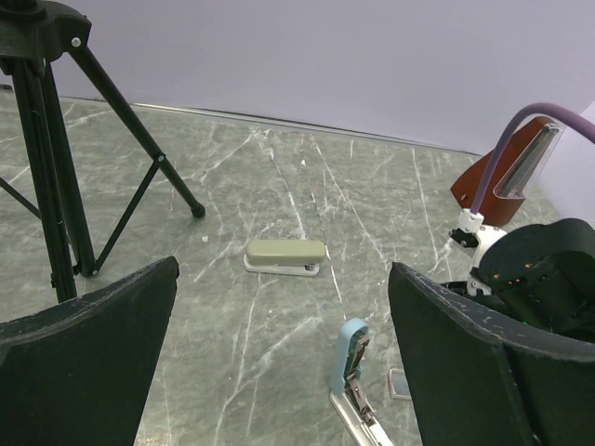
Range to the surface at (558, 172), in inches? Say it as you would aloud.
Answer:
Thirty-four inches
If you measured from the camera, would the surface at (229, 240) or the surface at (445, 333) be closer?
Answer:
The surface at (445, 333)
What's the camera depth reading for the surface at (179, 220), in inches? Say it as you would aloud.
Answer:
Twenty inches
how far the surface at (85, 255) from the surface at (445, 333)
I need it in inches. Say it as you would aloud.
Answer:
Fifteen inches
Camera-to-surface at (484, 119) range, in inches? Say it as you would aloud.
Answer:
Thirty-two inches
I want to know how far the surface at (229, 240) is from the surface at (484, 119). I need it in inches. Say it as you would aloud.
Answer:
Twenty-six inches
